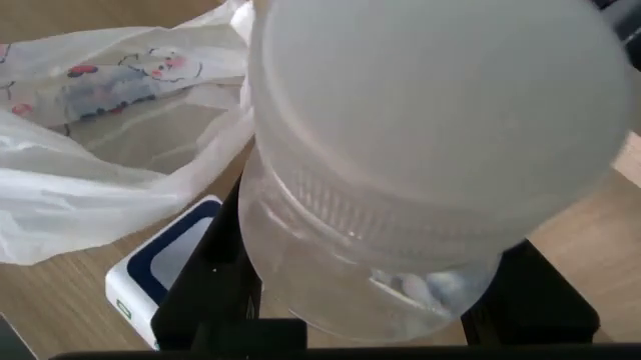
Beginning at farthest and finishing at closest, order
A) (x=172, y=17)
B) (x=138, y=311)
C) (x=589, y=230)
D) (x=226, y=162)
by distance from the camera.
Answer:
(x=172, y=17) > (x=589, y=230) > (x=226, y=162) > (x=138, y=311)

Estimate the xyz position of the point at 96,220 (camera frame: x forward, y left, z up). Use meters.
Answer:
(0.265, 0.184, -0.035)

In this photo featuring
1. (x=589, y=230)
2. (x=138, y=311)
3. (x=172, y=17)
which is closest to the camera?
(x=138, y=311)

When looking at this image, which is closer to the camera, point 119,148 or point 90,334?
point 90,334

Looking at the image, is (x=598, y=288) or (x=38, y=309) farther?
(x=598, y=288)

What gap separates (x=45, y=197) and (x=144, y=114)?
18.1 centimetres

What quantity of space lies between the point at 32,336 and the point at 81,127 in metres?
0.215

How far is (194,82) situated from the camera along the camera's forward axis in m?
0.440

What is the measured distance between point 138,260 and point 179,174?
76 millimetres

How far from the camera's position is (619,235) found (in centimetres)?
40.0

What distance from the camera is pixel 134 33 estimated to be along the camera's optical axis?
14.42 inches

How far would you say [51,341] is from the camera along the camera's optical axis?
0.250 m

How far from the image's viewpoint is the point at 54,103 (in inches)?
13.30

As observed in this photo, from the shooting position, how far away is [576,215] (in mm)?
418

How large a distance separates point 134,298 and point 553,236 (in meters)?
0.507

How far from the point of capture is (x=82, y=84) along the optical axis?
1.155ft

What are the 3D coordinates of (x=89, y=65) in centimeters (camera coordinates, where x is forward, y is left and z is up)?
(34.7, 24.9, 12.1)

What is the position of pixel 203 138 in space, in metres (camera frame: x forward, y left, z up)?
(0.400, 0.144, 0.049)

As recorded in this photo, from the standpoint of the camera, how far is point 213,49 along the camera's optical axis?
40.8cm

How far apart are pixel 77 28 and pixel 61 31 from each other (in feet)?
0.067

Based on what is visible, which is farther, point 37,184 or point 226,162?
point 226,162

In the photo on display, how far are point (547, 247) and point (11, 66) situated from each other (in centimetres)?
66.8

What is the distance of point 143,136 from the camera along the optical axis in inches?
15.09
